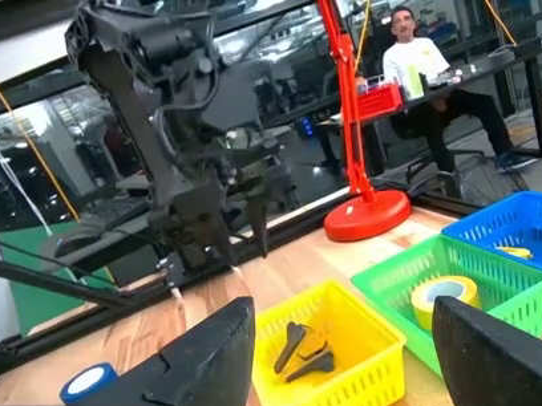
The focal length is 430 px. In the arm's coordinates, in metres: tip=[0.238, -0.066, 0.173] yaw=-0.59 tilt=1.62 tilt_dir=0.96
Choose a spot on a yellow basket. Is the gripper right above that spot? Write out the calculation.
Yellow basket: at (318, 405)
Going straight down, the gripper lands: below the picture
Error right in the picture ≈ -0.057 m
Error up in the picture ≈ 0.155 m
Picture right, in the arm's axes = (cos(yaw), sin(yaw)) = (cos(-0.59), sin(-0.59)) = (0.831, -0.556)
Picture up, in the arm's axes = (-sin(yaw), cos(yaw)) = (0.556, 0.831)
Move = error right · picture right + error up · picture up = -0.057 · (0.831, -0.556) + 0.155 · (0.556, 0.831) = (0.039, 0.160) m
Goal = tip + move = (0.238, -0.066) + (0.039, 0.160) = (0.277, 0.094) m
Distance to move = √(0.039² + 0.160²) = 0.165 m
Lined up (within 0.02 m)? 0.165 ≥ 0.02, so no
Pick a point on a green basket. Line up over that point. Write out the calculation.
Green basket: at (521, 311)
Going straight down, the gripper lands: below the picture
Error right in the picture ≈ 0.106 m
Error up in the picture ≈ 0.192 m
Picture right, in the arm's axes = (cos(yaw), sin(yaw)) = (cos(-0.59), sin(-0.59)) = (0.831, -0.556)
Picture up, in the arm's axes = (-sin(yaw), cos(yaw)) = (0.556, 0.831)
Move = error right · picture right + error up · picture up = 0.106 · (0.831, -0.556) + 0.192 · (0.556, 0.831) = (0.195, 0.101) m
Goal = tip + move = (0.238, -0.066) + (0.195, 0.101) = (0.433, 0.035) m
Distance to move = √(0.195² + 0.101²) = 0.220 m
Lined up before the move (within 0.02 m)? 0.220 ≥ 0.02, so no
